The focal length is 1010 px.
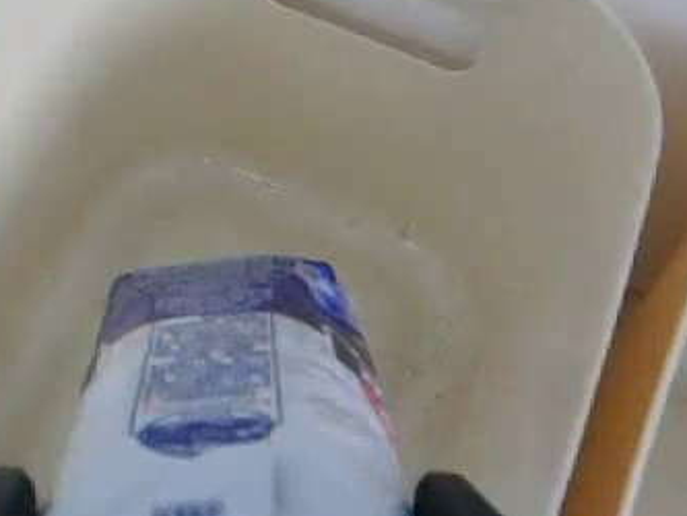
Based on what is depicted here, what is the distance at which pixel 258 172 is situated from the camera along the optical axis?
0.392 m

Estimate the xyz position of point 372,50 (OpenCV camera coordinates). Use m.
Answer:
(0.009, -0.069, 0.345)

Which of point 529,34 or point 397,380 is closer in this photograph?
point 529,34

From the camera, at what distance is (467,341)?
1.195 ft

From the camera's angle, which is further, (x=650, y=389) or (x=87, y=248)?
(x=87, y=248)

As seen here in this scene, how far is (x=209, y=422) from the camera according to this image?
0.108m

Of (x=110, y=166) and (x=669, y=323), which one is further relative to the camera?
(x=110, y=166)

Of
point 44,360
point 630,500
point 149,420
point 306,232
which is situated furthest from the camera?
point 306,232

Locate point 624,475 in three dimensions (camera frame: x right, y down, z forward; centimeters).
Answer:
(5.8, 4.6, 22.1)

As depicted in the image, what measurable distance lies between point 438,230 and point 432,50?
7.0 centimetres

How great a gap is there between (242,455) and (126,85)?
0.811ft

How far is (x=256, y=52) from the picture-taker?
0.350 metres

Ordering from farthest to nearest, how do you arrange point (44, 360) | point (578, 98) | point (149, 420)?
point (44, 360), point (578, 98), point (149, 420)

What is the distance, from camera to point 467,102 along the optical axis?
33.7 cm

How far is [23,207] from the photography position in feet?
1.015

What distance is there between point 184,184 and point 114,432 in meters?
0.282

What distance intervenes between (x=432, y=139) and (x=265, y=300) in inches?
8.90

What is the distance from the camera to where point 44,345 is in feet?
1.154

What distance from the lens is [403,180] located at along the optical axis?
37.3cm

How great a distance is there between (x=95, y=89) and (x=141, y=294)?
19.1 centimetres

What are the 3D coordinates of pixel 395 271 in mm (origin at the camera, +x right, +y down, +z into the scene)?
(19, 5, 390)

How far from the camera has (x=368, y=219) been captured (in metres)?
0.393

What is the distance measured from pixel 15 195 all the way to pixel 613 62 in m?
0.175
